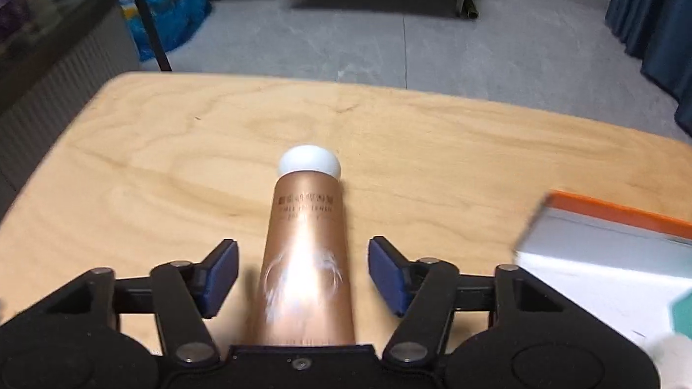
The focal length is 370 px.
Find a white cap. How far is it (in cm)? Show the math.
Location: (309, 161)
Edges: (279, 160), (340, 163)
Size in the image = sqrt((340 - 279)^2 + (163 - 160)^2) = 61 px
True size ≈ 3.1 cm
Depth = focal length * true size / size in the image = 370 * 3.1 / 61 = 18.8 cm
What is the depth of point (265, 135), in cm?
23.9
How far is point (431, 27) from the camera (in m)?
1.038
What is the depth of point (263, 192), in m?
0.208
